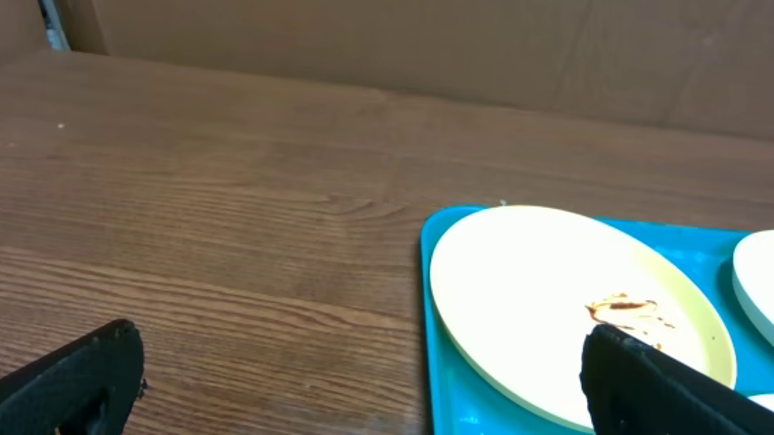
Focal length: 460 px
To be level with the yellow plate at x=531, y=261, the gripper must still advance 0.21 metres.
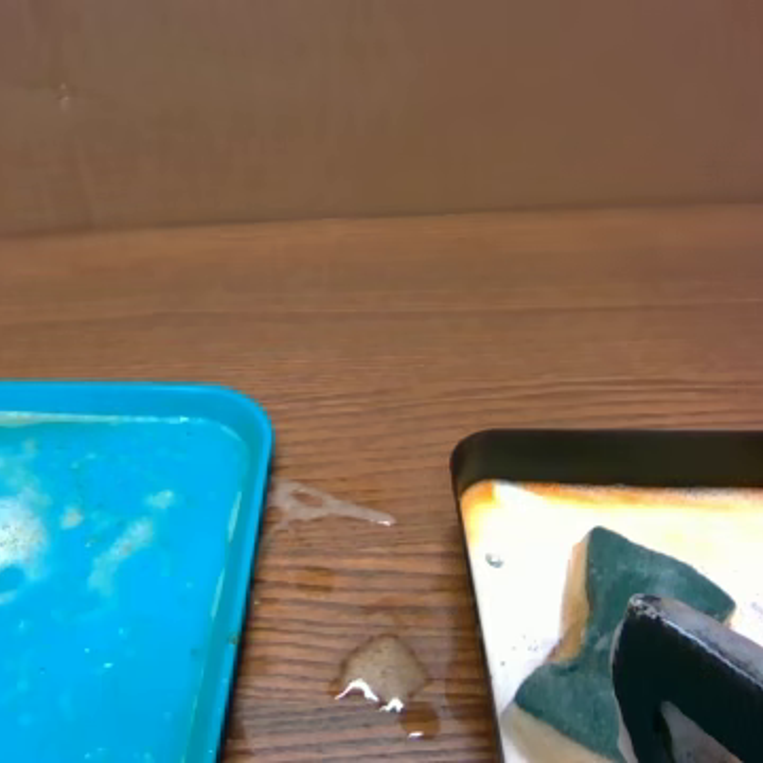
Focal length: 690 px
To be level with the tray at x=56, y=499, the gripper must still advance 0.22 metres.
